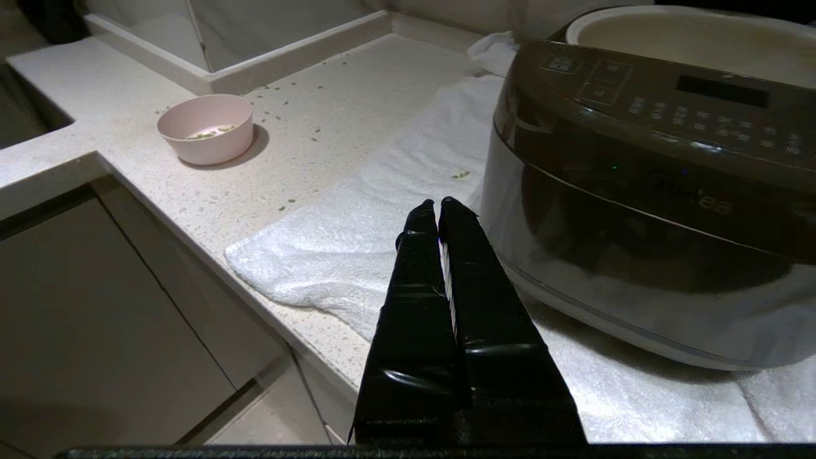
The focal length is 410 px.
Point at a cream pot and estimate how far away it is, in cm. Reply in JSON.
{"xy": [688, 32], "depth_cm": 40.9}
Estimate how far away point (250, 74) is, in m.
0.67
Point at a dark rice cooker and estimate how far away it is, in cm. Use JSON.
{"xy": [649, 190], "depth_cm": 20.9}
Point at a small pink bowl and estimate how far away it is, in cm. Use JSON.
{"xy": [204, 127], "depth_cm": 58.7}
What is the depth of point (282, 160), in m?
0.54
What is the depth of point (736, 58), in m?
0.40
